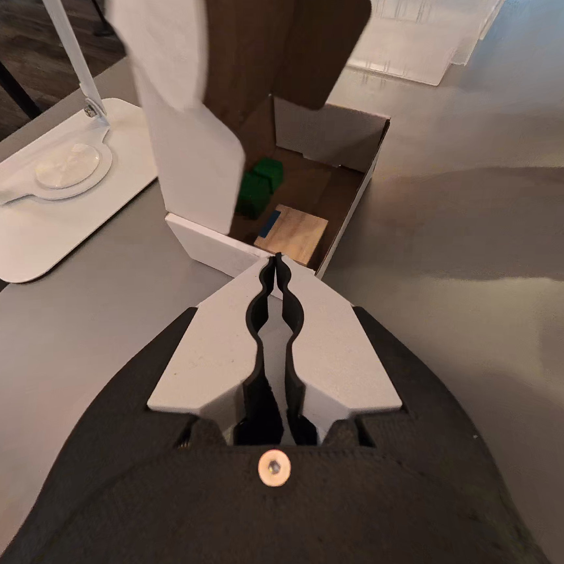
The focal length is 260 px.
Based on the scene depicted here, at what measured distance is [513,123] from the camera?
278mm

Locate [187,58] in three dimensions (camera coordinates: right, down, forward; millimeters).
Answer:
(-28, -67, 79)

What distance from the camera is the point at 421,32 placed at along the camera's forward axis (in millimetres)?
279

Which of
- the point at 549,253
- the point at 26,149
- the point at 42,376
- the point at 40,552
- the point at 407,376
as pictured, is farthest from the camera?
the point at 26,149

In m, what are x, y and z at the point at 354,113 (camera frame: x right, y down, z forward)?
(0.056, -0.132, 0.210)

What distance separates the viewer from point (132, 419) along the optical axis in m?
0.060

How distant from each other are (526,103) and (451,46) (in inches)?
4.01

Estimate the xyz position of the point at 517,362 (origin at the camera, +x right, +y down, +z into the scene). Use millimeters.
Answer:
(152, 52, 174)

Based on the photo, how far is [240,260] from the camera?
0.170 meters

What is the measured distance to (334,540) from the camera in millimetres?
41

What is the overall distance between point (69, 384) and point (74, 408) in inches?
0.68

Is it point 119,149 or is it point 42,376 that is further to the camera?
point 119,149

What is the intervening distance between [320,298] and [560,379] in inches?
7.16

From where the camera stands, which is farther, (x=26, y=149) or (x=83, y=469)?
(x=26, y=149)

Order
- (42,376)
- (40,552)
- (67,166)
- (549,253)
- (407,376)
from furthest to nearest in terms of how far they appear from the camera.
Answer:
(67,166) > (549,253) > (42,376) > (407,376) > (40,552)

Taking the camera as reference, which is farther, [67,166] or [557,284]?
[67,166]

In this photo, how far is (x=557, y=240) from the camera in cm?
21.3

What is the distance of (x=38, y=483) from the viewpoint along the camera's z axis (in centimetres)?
15.2

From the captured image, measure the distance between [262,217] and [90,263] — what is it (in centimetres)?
15.4

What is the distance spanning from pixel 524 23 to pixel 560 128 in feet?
0.723

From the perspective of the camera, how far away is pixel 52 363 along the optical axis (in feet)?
0.606

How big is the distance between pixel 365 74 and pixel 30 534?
43.8cm

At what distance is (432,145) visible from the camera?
0.269 meters
